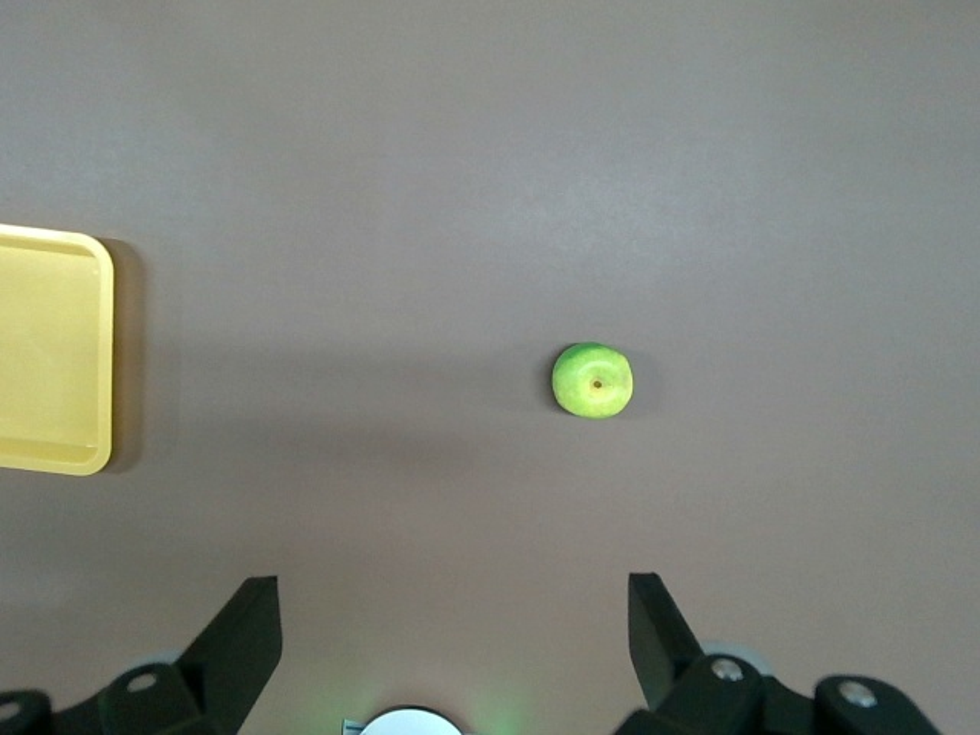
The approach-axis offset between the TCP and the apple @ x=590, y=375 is 42 cm.
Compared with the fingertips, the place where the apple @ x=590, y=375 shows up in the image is higher.
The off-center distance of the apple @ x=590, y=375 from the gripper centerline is 11 cm to the right.
